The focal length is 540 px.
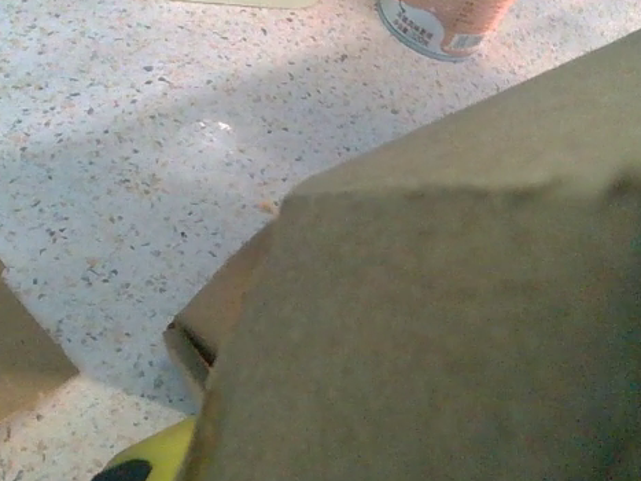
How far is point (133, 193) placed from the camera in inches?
8.66

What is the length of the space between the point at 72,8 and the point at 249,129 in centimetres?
11.0

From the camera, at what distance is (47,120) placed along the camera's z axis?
0.736 ft

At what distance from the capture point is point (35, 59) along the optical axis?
23.7 cm

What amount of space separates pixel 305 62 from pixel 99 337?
179mm

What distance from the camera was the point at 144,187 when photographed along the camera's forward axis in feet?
0.73

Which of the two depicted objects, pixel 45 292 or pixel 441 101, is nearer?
pixel 45 292

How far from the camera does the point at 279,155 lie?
25.2cm

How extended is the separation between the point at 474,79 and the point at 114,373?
10.26 inches

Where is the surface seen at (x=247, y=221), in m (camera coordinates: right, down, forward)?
(-0.031, -0.008, 0.229)

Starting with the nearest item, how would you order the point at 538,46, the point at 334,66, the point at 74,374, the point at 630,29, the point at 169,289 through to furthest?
the point at 74,374 < the point at 169,289 < the point at 334,66 < the point at 538,46 < the point at 630,29

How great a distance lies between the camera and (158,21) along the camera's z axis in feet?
0.89

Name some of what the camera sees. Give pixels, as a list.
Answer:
- cardboard panel [490, 338]

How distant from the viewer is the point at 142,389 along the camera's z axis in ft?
0.61

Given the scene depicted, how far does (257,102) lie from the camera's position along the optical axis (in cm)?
26.4

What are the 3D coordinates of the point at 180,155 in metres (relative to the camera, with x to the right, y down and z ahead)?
(-0.062, -0.038, 0.235)

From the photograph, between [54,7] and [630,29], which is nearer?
[54,7]

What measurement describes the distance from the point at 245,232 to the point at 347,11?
0.17 meters
